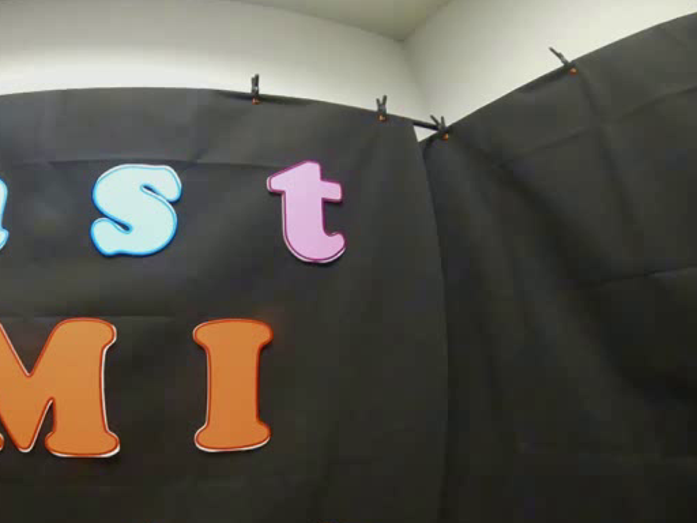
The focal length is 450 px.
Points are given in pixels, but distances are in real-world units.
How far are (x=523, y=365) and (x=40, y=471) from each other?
1.014m

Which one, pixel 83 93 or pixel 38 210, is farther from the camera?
pixel 83 93

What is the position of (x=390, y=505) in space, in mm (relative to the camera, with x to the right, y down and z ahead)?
(137, 648, 900)

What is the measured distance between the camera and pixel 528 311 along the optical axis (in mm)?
897

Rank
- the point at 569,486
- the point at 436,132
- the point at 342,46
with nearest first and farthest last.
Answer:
the point at 569,486 < the point at 436,132 < the point at 342,46

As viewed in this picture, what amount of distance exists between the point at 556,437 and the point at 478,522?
288 mm

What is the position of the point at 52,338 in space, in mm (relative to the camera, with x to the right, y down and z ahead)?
(-532, 142, 646)

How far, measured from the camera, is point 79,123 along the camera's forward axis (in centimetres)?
82.8

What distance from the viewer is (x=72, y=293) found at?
2.280ft

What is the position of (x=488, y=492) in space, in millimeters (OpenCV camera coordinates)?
(348, 543, 812)

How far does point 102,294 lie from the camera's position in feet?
2.366

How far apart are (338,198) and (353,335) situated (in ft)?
1.194

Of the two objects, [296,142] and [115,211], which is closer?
[115,211]

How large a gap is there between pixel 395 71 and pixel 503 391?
1969 millimetres

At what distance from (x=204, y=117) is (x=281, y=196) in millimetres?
298

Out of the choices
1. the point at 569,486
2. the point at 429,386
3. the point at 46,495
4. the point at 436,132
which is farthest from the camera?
the point at 436,132

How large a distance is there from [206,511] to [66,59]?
184.7 centimetres

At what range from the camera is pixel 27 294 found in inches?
25.73

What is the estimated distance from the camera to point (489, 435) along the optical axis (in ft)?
2.867

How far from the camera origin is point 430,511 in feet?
3.066

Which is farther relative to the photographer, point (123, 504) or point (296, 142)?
point (296, 142)

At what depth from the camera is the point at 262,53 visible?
179.8 cm

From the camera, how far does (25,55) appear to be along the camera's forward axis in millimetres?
1219
